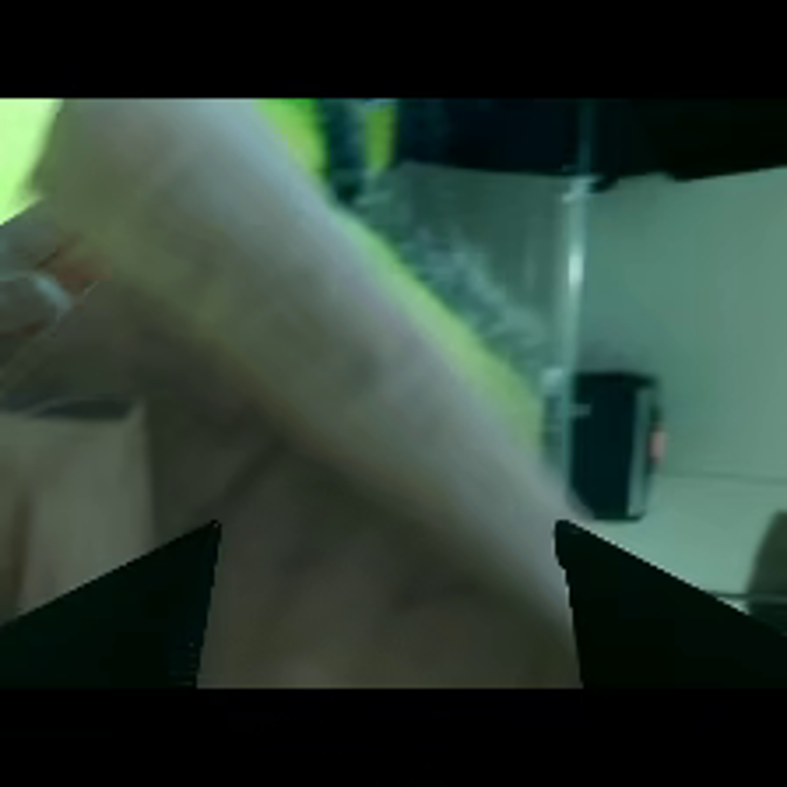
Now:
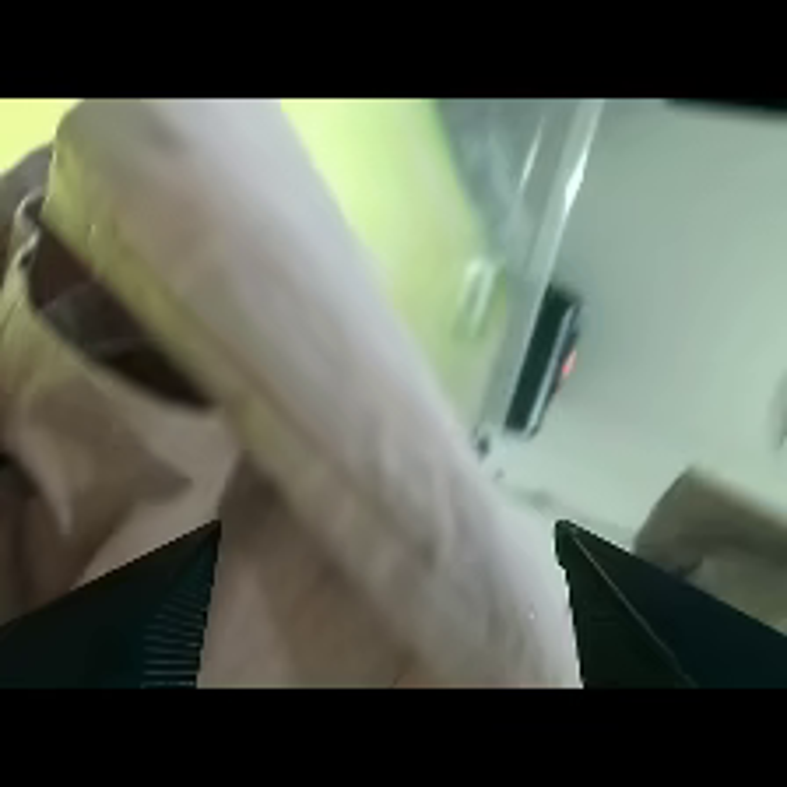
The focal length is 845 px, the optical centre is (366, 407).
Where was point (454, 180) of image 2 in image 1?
[427, 299]
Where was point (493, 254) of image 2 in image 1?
[496, 354]
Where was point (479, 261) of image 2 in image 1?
[481, 363]
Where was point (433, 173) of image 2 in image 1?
[401, 298]
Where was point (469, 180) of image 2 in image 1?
[444, 296]
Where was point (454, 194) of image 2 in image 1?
[431, 311]
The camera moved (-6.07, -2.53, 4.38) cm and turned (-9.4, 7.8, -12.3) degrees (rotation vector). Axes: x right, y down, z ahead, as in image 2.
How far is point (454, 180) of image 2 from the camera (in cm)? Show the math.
In image 1: (427, 299)
Lens distortion: small
Without the rotation = (427, 299) rotated by (9.4, -7.8, 12.3) degrees = (350, 159)
Shift in x = 350 - 454 = -104 px
Pixels from centre = 350 - 366 = -16 px
Depth = (focal length * move right - pixels from centre * move ahead) / shift = (845 * (-6.07) - (-16) * 4.38) / (-104) = (-5129.15 - (-70.08)) / (-104) = -5059.07 / (-104) = 48.6 cm
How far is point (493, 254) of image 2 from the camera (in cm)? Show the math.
In image 1: (496, 354)
Lens distortion: small
Without the rotation = (496, 354) rotated by (9.4, -7.8, 12.3) degrees = (405, 232)
Shift in x = 405 - 493 = -88 px
Pixels from centre = 405 - 366 = 39 px
Depth = (focal length * move right - pixels from centre * move ahead) / shift = (845 * (-6.07) - 39 * 4.38) / (-88) = (-5129.15 - 170.82) / (-88) = -5299.97 / (-88) = 60.2 cm
